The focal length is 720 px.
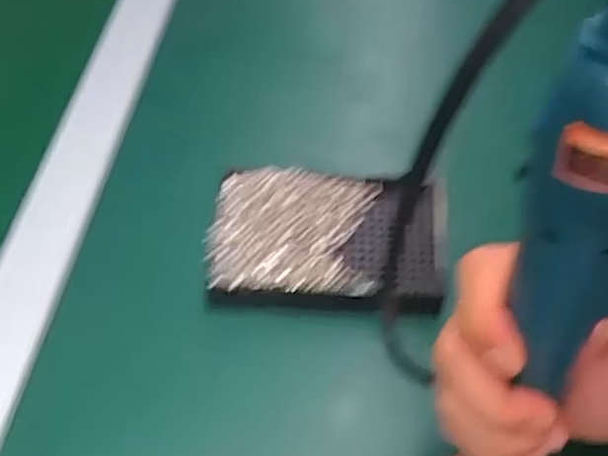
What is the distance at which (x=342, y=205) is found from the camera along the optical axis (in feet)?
1.47

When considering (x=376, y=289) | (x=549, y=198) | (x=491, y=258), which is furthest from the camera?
(x=376, y=289)

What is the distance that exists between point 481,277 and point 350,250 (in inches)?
6.93

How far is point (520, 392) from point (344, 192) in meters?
0.21

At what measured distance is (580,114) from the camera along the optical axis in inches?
7.21

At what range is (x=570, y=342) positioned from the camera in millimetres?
248

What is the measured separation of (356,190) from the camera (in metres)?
0.45

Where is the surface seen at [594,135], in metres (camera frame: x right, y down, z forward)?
(0.074, -0.024, 0.181)

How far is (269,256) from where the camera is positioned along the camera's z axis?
16.48 inches

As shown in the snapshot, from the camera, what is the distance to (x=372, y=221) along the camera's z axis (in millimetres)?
444

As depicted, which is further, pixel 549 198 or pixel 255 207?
pixel 255 207

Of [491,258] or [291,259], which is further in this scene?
[291,259]

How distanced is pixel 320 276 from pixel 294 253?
0.070ft

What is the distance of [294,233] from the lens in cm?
43.1

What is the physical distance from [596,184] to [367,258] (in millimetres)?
243

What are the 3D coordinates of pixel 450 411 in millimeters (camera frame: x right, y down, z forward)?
(57, 71, 278)

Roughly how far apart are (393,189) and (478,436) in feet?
0.69

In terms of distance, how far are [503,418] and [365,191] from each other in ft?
0.71

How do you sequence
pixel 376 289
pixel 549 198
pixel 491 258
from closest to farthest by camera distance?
pixel 549 198 → pixel 491 258 → pixel 376 289

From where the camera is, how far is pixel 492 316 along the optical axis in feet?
0.82

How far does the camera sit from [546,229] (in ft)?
0.70

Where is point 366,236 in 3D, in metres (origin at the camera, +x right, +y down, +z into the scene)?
(0.038, 0.005, 0.437)

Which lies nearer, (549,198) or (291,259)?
(549,198)
